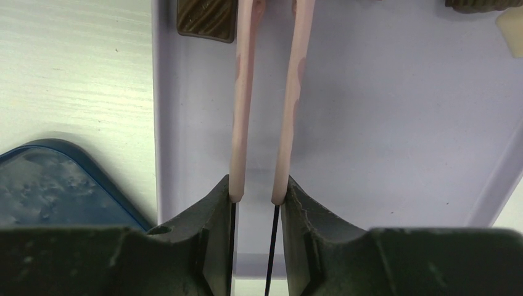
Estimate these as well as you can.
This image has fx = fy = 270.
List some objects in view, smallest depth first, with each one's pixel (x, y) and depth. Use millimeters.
- brown chocolate piece: [215, 20]; 114 mm
- dark blue container: [50, 182]; 152 mm
- light purple tray: [410, 113]; 153 mm

